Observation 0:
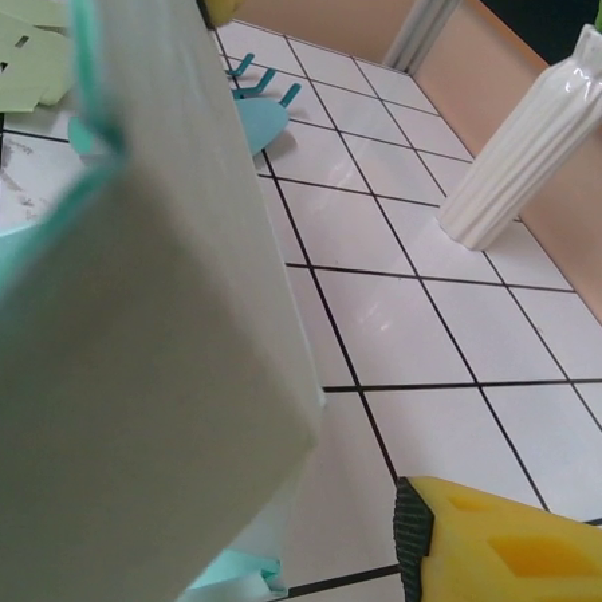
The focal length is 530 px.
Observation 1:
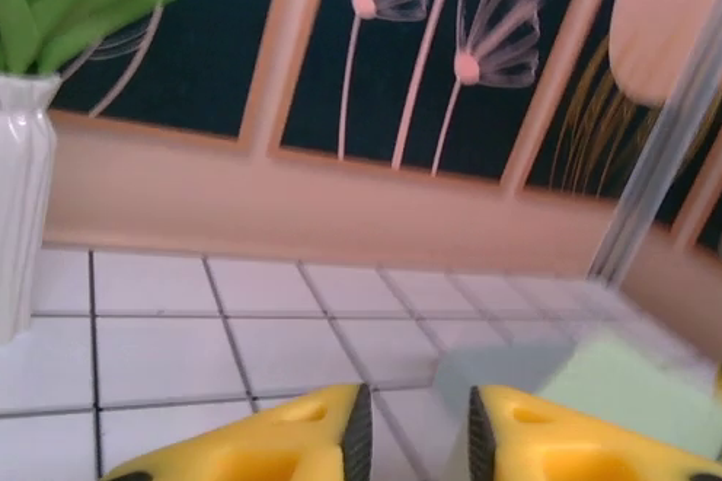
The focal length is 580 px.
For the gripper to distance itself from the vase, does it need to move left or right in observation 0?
left
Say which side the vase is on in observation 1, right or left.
left
